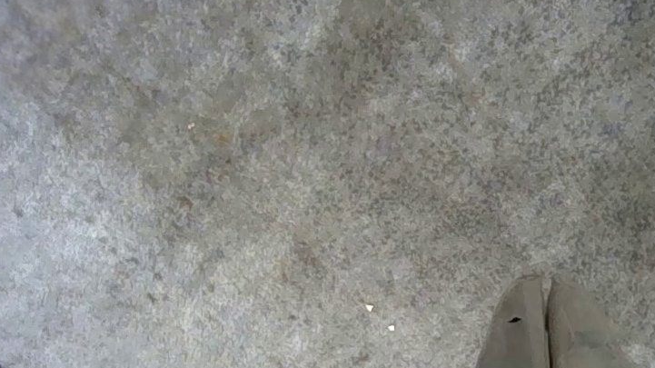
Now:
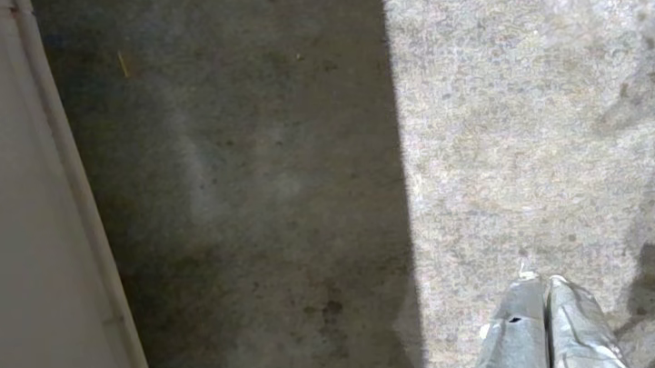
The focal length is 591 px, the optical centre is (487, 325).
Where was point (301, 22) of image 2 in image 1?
out of view
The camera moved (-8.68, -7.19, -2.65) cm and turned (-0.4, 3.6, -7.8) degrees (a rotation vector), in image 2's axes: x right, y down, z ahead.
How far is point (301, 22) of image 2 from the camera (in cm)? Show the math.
Match in image 1: out of view, so can't triangulate
Depth by eye ≈ 38.5 cm
